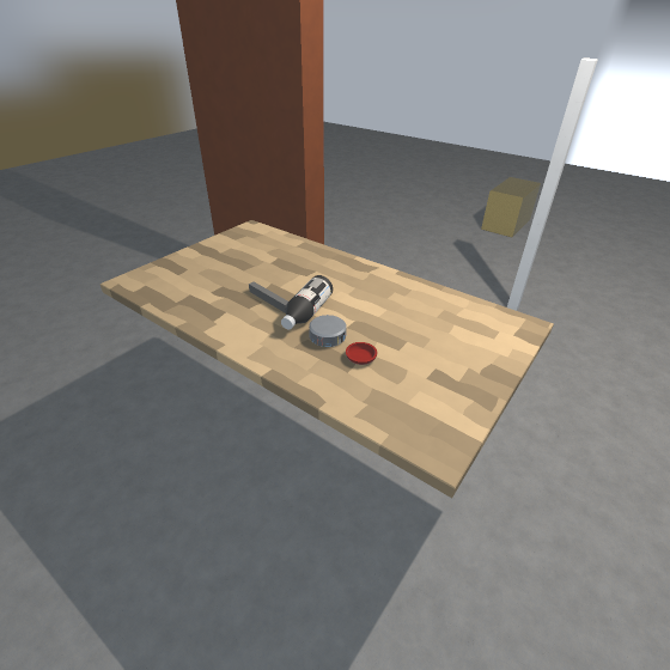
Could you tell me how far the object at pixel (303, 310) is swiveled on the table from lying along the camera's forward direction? 24°
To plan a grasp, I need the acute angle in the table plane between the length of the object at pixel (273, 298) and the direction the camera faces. 47°
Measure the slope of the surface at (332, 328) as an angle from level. 2°
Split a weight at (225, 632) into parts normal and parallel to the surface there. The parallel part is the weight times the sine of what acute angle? 0°
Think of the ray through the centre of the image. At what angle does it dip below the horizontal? 37°
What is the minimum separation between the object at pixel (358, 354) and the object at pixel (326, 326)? 1 inch
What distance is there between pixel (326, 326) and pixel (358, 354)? 4 inches
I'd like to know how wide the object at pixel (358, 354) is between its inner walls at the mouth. 2 inches
